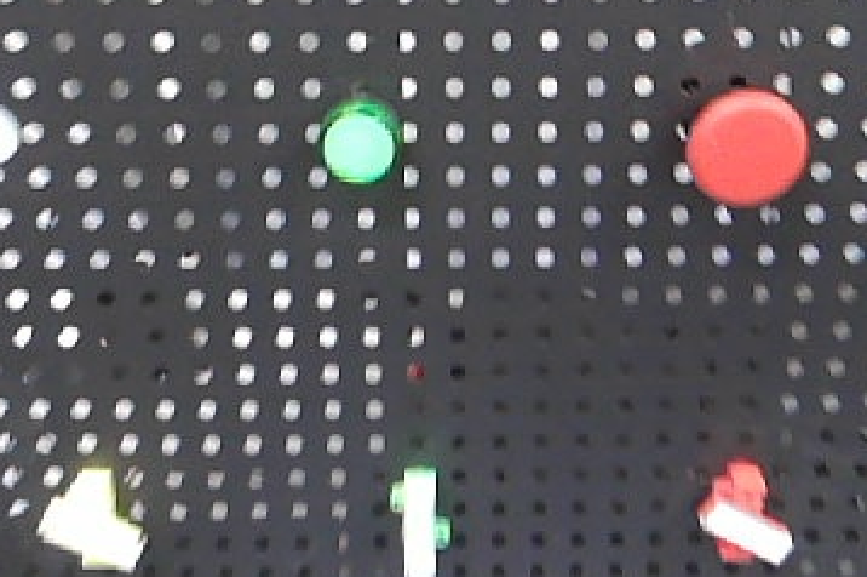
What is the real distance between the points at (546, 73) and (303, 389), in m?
0.15
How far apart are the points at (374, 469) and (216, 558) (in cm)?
8.0
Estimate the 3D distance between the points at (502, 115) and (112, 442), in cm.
20.1
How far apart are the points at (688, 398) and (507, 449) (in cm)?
7.3
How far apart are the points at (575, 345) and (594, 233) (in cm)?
4.5
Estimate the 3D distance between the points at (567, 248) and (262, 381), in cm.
12.6
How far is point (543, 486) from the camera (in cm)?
48.0
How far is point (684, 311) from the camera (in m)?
0.45
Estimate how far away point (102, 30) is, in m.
0.40
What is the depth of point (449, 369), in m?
0.46
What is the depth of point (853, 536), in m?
0.50
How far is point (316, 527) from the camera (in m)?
0.49
